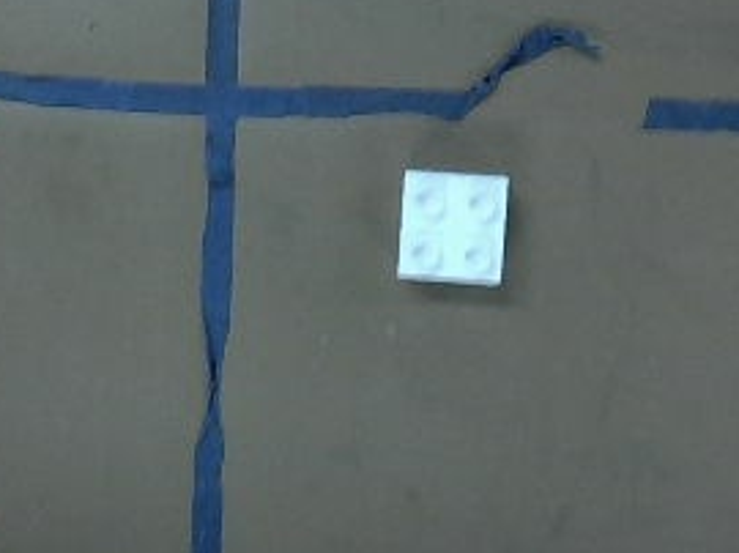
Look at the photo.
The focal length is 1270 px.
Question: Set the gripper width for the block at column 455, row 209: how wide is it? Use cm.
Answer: roughly 3.1 cm

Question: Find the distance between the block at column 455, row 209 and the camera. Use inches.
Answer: 15.1 in, roughly.

